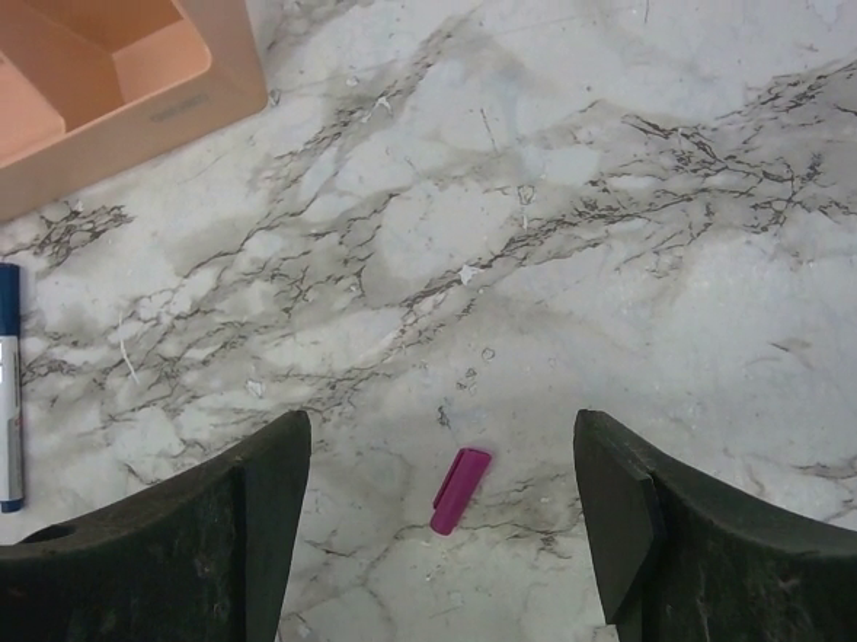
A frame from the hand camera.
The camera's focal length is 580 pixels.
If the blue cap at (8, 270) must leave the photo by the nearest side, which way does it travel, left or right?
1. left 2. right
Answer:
1. left
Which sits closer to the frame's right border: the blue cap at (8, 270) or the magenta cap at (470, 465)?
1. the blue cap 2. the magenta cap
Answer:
2. the magenta cap
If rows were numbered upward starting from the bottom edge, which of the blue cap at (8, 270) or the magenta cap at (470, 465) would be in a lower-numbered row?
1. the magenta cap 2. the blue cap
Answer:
1. the magenta cap
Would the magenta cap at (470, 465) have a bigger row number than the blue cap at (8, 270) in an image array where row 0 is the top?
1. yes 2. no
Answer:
1. yes
